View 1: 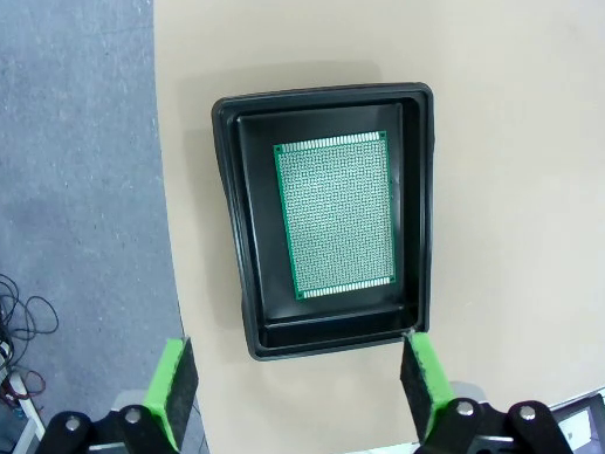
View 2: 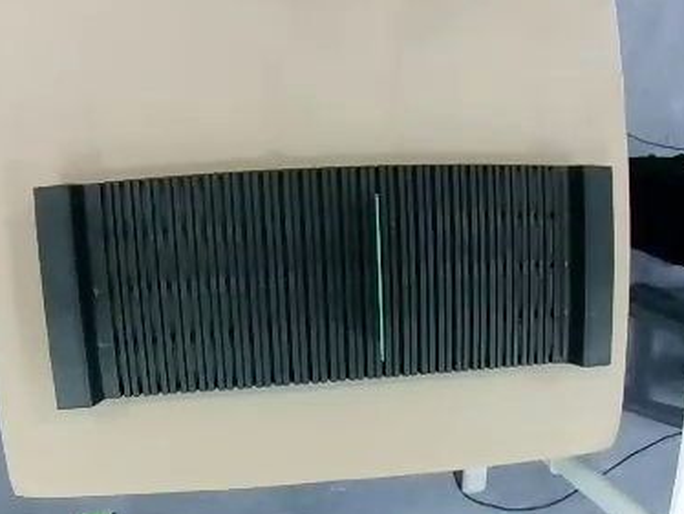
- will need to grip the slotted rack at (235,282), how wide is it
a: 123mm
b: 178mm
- b
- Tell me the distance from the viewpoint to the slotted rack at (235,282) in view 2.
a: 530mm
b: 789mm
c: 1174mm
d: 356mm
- a
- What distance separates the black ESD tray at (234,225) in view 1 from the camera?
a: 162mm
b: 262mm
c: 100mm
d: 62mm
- b
